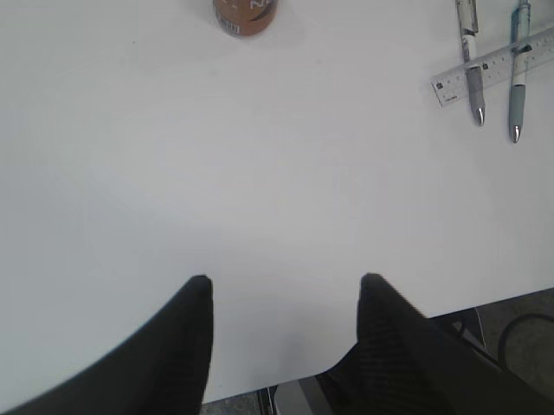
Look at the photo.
Q: the depth at the spot at pixel (262,244)?
A: 38.5 centimeters.
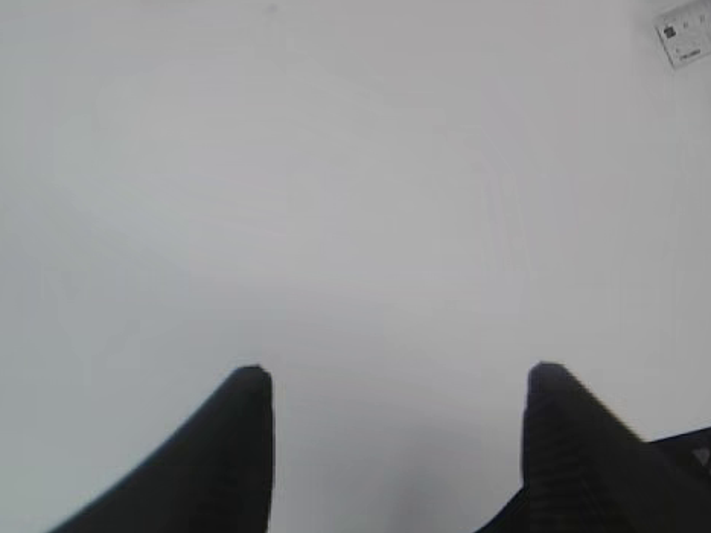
Q: the depth at the spot at pixel (410,119)?
A: 39.0 centimeters.
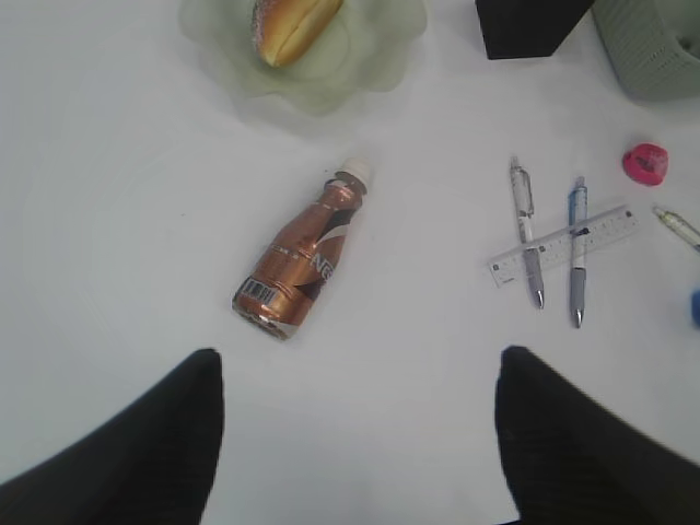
Q: the depth at the spot at pixel (575,311)?
A: 49.4 centimeters.
